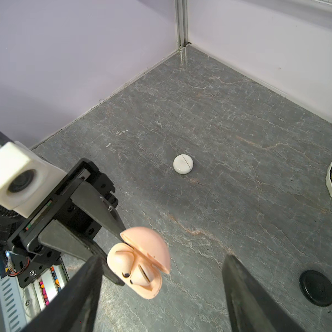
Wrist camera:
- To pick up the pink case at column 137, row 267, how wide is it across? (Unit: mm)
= 41
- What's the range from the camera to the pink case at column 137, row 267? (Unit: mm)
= 140
